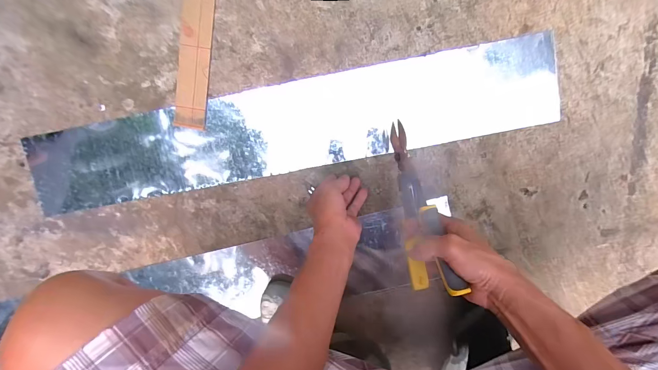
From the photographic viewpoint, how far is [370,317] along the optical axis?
0.55 meters

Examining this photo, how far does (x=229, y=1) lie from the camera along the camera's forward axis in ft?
1.55

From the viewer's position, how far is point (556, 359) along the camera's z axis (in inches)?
10.24

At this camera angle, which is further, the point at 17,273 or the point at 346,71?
the point at 17,273

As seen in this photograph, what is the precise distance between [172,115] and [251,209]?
0.671 feet

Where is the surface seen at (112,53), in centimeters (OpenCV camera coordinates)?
(-35.7, -21.7, 49.3)

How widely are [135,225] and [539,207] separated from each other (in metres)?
0.71

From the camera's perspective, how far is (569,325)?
0.26 metres

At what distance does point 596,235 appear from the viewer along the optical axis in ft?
1.69

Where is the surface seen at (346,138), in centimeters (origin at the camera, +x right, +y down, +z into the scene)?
(2.9, -7.8, 50.8)

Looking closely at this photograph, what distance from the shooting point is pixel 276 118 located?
0.51m

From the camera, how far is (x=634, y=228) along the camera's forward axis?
0.51 meters

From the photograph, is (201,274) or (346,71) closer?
(346,71)

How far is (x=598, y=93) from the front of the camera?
0.48 meters

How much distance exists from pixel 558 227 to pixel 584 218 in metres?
0.04

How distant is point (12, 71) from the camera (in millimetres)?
500

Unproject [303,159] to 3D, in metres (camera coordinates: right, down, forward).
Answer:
(-0.044, -0.044, 0.516)

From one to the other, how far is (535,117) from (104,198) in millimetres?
755

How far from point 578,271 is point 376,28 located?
1.786 feet

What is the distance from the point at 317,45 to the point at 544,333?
0.47 meters

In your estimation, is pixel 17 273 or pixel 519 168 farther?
pixel 17 273
